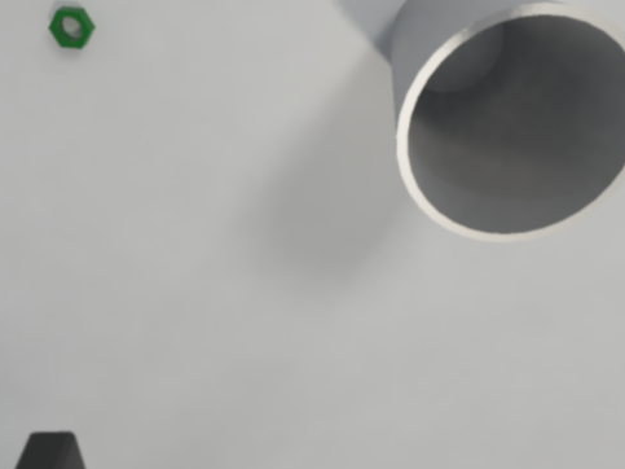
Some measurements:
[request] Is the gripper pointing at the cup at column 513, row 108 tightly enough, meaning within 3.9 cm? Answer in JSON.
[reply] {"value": false}
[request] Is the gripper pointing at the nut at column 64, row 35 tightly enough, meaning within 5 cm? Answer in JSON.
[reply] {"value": false}
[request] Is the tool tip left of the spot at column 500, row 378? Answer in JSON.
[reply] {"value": true}
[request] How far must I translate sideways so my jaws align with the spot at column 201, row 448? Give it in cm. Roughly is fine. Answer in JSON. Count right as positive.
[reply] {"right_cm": -8}
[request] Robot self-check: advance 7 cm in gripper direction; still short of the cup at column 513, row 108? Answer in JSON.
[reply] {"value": true}
